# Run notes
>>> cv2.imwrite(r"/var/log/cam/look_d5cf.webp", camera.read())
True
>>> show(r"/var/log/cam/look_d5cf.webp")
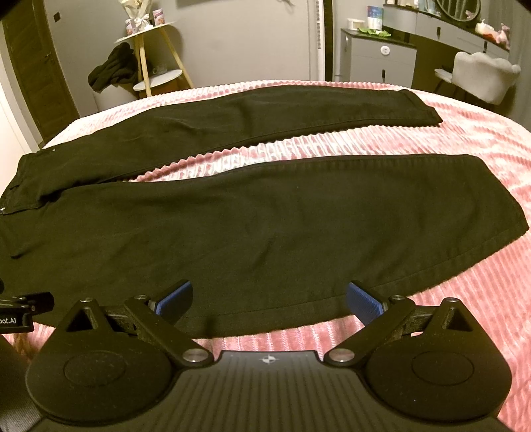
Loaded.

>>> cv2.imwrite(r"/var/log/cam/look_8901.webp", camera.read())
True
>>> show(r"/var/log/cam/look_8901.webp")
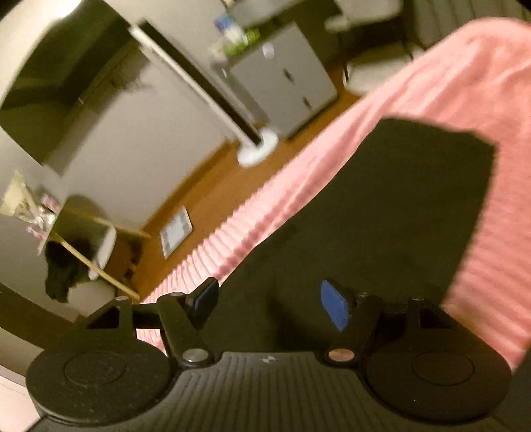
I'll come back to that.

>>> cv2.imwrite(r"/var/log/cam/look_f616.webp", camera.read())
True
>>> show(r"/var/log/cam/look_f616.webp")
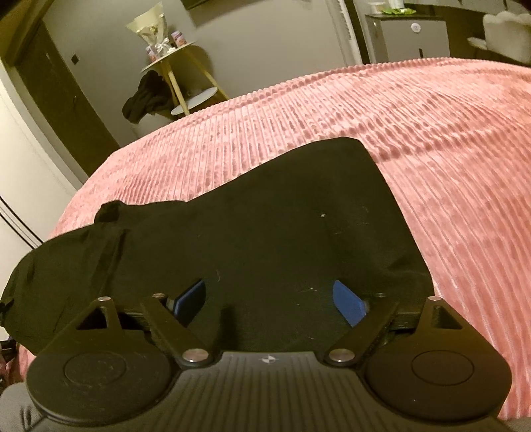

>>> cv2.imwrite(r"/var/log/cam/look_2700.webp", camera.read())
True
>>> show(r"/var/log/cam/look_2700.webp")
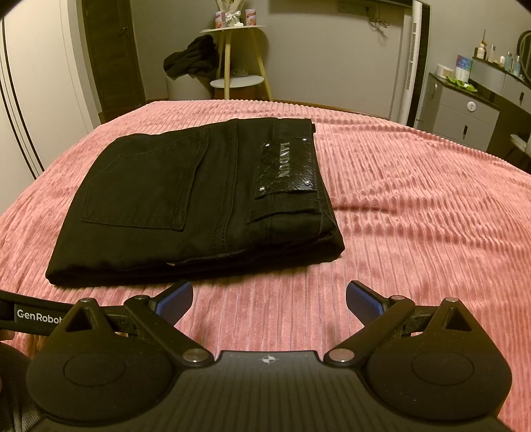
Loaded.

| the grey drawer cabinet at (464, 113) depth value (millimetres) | 946 |
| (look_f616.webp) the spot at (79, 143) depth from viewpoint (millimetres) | 1955 |
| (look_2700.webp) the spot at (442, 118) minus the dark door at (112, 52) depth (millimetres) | -598 |
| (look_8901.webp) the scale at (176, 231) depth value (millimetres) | 1456 |
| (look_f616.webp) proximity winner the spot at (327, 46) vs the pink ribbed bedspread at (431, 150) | pink ribbed bedspread at (431, 150) |
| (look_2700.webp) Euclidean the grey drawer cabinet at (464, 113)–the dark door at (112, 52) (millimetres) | 2938 |
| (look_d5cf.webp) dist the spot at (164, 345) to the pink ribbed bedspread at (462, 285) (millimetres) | 271 |
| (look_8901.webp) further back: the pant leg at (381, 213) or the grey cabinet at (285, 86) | grey cabinet |
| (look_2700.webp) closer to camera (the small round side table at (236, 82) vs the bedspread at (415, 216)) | bedspread |
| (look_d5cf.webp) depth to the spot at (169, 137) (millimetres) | 373 |
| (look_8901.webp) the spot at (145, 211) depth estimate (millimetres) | 1569 |
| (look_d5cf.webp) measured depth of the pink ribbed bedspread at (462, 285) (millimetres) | 195 |
